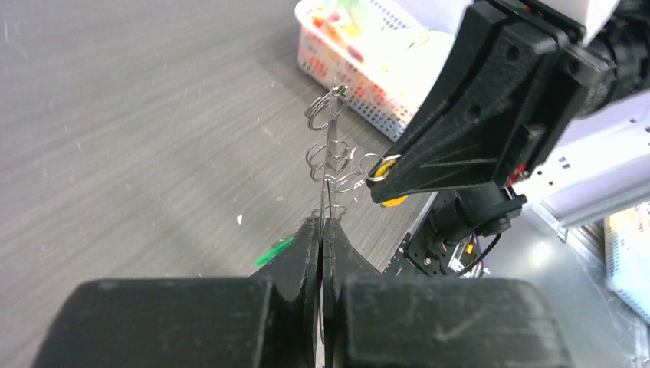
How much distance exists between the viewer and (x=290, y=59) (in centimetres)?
61.4

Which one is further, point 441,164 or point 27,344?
point 27,344

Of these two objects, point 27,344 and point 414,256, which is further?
point 414,256

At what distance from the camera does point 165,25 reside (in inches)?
20.56

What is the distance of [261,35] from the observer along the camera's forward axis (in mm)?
612

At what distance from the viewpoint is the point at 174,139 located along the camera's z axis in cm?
43.2

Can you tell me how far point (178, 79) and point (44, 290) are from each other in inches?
12.31

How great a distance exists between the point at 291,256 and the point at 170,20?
1.885ft

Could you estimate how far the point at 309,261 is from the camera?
0.093 metres

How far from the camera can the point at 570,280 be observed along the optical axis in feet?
2.167

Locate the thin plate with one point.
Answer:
(331,138)

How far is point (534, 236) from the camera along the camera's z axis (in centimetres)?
68.2

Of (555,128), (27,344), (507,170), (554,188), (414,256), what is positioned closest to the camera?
(555,128)

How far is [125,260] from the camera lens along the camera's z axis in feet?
1.117

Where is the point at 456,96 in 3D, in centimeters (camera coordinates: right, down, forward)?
(7.4, -5.0, 18.7)

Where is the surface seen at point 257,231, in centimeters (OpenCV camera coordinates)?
(-8.6, 5.8, 42.0)

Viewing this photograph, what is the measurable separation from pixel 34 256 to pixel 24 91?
0.202m

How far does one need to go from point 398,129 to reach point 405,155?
1.308ft
